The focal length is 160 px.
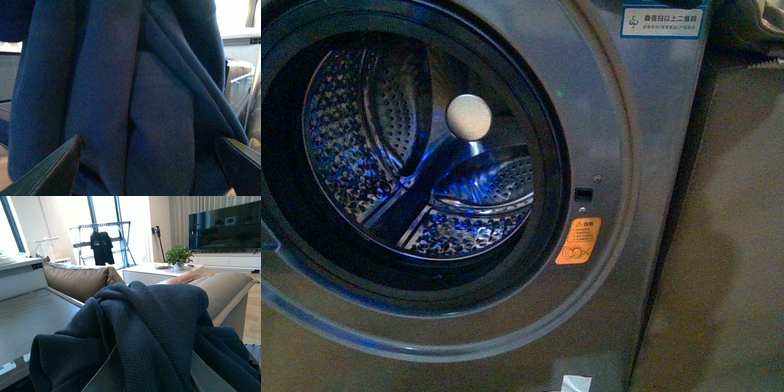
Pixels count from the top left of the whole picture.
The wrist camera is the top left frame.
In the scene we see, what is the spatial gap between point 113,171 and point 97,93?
4.5 cm

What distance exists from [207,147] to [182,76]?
47mm

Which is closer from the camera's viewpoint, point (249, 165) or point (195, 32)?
point (249, 165)

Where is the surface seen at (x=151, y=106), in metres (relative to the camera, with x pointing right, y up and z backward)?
(0.012, -0.003, -0.089)

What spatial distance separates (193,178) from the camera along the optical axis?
0.294 ft

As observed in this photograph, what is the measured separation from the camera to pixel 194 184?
0.09 meters

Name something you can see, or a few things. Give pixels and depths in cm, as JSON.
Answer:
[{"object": "navy cloth", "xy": [122, 81], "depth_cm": 8.7}]

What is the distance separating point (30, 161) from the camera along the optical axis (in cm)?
10.2

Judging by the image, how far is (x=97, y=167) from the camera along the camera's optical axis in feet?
0.32

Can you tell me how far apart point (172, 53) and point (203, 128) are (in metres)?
0.05

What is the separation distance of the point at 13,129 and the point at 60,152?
0.152 feet

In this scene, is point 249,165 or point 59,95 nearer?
point 249,165

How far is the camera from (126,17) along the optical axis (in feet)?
0.27

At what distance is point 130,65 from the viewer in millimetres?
87

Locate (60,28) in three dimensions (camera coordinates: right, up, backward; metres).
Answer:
(-0.039, 0.040, -0.091)

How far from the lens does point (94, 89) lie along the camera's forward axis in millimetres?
87

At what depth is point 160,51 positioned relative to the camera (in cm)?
8.9
